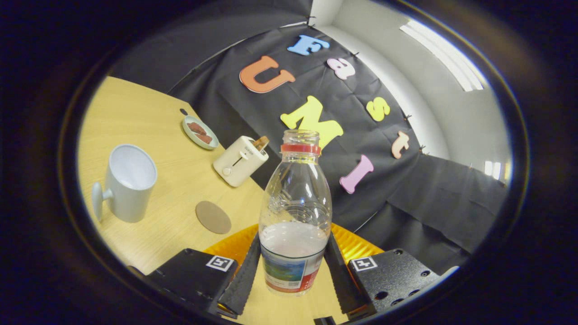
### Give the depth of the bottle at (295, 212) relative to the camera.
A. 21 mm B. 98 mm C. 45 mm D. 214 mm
B

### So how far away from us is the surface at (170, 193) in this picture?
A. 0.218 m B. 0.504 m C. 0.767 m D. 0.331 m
A

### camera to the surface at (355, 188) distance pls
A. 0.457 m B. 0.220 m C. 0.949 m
C

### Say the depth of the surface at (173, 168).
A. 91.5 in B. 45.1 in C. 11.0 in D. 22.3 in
C

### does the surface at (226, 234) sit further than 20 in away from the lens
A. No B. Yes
A

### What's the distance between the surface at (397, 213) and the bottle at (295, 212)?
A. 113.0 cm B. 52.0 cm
A

